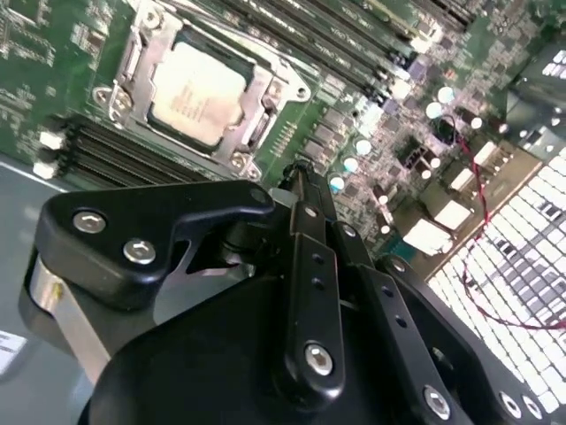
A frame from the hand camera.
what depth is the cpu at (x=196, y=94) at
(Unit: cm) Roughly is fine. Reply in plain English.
It's roughly 18 cm from the lens.
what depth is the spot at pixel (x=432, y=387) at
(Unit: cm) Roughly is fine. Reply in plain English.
It's roughly 7 cm from the lens.
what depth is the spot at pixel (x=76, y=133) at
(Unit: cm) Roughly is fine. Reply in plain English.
It's roughly 19 cm from the lens.
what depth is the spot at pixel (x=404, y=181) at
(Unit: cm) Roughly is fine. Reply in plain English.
It's roughly 22 cm from the lens.
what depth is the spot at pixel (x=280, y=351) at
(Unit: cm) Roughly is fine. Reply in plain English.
It's roughly 7 cm from the lens.
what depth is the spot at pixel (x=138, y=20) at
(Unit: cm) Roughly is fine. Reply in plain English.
It's roughly 17 cm from the lens.
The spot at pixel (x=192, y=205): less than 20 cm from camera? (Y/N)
Y
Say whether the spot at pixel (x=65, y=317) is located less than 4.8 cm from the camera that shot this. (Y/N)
N
